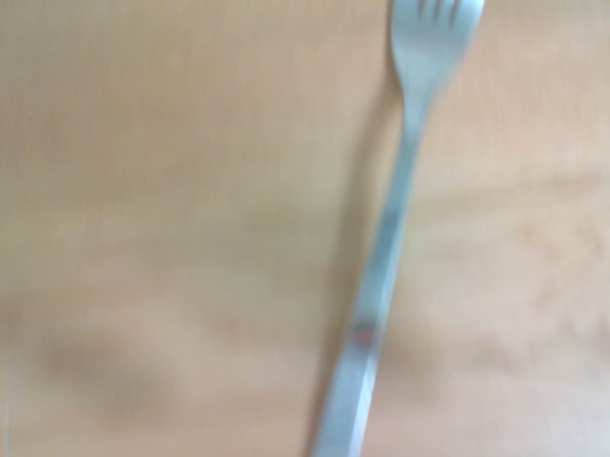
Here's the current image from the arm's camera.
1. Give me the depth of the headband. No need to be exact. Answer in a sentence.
I can't see the headband here.
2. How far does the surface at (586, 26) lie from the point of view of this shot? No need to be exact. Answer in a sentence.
In camera coordinates, the surface at (586, 26) has a depth of 20 cm.
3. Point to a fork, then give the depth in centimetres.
(385, 228), 19 cm
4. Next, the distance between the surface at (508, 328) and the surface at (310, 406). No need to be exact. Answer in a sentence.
The surface at (310, 406) lies at a distance from the surface at (508, 328) of about 7 cm.
